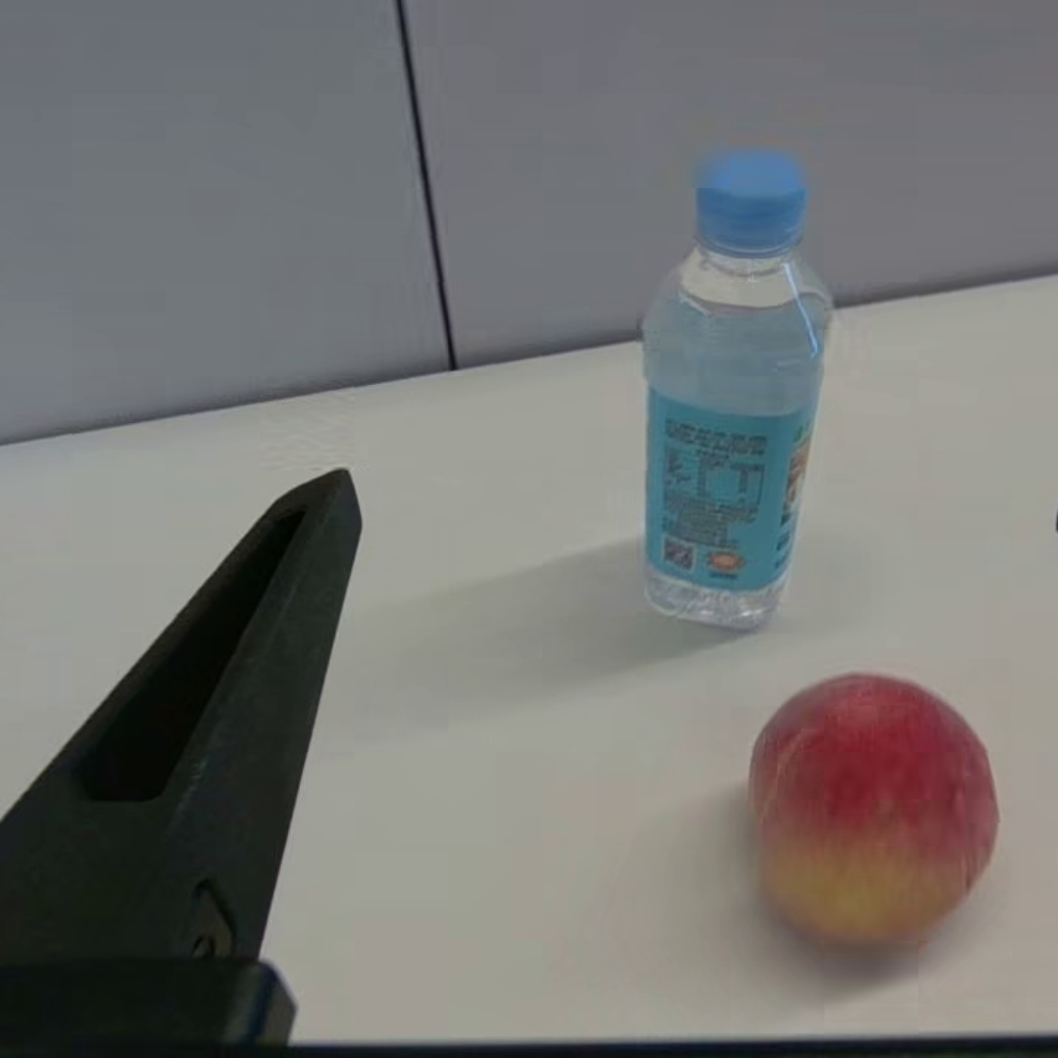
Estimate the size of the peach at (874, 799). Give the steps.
Actual size ~ 7.5 cm
Edges: (874, 675), (874, 944)
Size in the image = 944 - 675 = 269 px
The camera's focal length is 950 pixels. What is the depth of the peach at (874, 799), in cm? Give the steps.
Distance = focal length * actual size / size in the image = 950 * 7.5 / 269 = 26.5 cm
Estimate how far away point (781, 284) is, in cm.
29.2
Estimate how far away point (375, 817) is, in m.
0.320
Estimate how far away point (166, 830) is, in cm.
7.0
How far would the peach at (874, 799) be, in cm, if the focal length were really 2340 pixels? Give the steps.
Distance = focal length * actual size / size in the image = 2340 * 7.5 / 269 = 65.2 cm
